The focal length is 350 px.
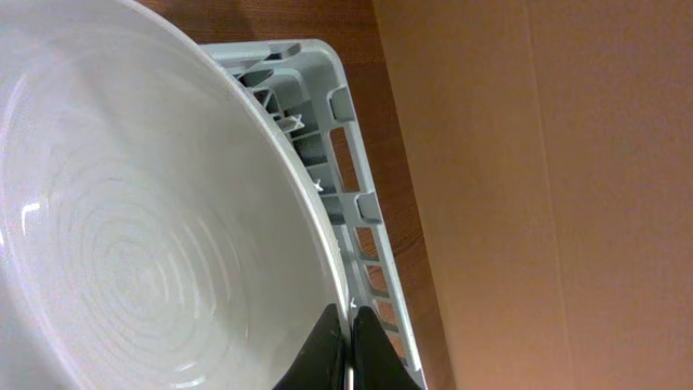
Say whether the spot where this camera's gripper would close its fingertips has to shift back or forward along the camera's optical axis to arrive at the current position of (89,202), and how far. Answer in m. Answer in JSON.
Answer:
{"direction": "forward", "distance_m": 0.032}

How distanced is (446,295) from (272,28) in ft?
1.470

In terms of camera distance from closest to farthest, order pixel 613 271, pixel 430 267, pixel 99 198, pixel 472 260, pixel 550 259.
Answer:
1. pixel 99 198
2. pixel 613 271
3. pixel 550 259
4. pixel 472 260
5. pixel 430 267

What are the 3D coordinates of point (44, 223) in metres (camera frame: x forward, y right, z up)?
(0.131, -0.113, -0.011)

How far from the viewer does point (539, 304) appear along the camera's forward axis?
454 mm

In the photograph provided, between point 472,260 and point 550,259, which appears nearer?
point 550,259

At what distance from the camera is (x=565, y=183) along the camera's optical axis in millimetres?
400

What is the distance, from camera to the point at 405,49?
1.609ft

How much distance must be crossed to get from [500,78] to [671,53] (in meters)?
0.150

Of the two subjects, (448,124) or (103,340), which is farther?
(448,124)

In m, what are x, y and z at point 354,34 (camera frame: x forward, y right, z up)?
(0.474, 0.015, 0.216)

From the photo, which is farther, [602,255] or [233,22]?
[602,255]

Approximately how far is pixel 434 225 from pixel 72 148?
1.570 feet

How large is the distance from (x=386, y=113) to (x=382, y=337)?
463 mm

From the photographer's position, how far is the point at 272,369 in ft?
0.399

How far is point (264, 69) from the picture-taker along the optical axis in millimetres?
293

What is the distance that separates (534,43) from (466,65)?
0.080 meters

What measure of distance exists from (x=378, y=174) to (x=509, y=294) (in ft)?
0.796

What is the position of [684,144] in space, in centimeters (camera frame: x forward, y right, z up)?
(32.8, 32.1, 4.7)

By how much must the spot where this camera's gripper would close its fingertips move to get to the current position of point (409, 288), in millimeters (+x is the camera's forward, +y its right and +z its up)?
(427, 98, -105)

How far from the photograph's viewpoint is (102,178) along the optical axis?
12.4 cm

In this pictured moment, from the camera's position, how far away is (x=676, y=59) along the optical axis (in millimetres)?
318

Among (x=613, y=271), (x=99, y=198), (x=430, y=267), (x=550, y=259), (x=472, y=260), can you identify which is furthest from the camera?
(x=430, y=267)

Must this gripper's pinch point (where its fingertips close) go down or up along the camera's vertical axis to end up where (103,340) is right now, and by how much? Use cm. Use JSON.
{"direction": "down", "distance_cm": 2.6}

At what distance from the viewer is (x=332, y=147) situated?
0.335 meters

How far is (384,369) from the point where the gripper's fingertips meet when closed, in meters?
0.035

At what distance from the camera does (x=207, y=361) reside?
0.442 ft
